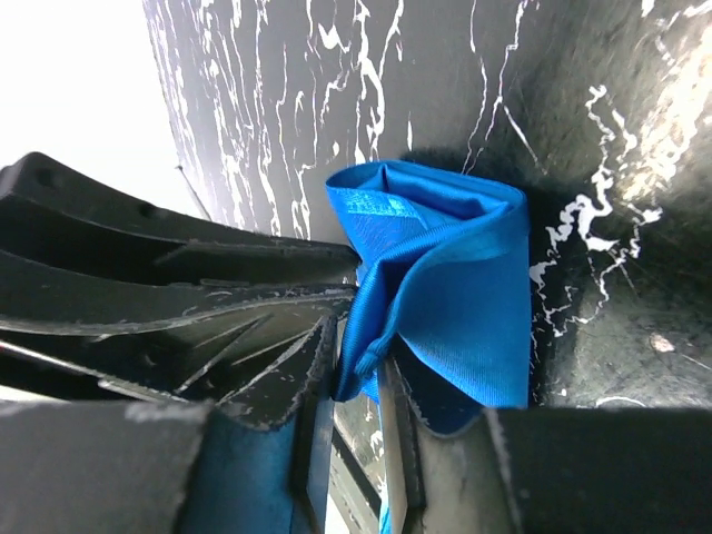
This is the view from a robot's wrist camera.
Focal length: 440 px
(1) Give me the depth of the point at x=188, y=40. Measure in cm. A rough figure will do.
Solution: Somewhere near 36 centimeters.
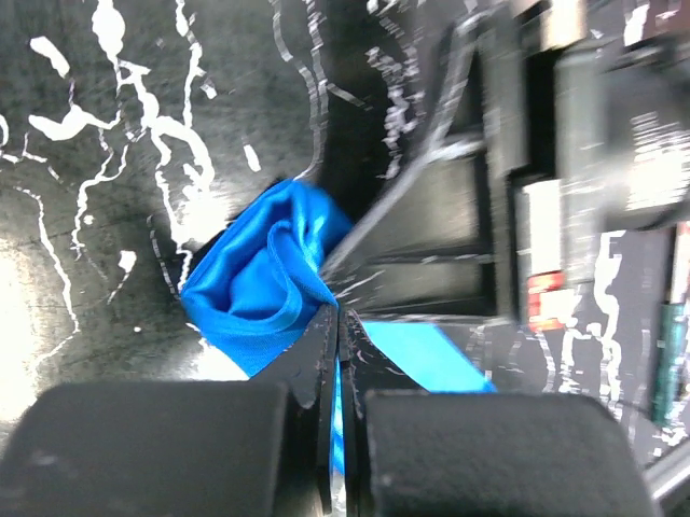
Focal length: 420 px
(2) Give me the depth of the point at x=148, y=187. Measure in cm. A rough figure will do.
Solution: Somewhere near 15 centimeters.
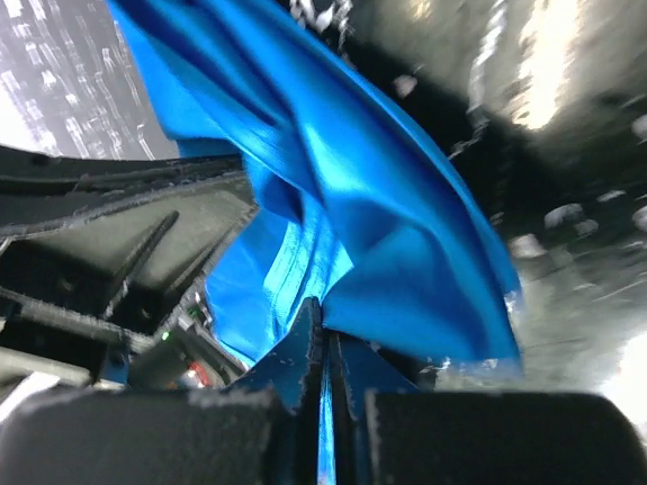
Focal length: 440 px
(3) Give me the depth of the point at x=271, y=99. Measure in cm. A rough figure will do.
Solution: Somewhere near 11 centimeters.
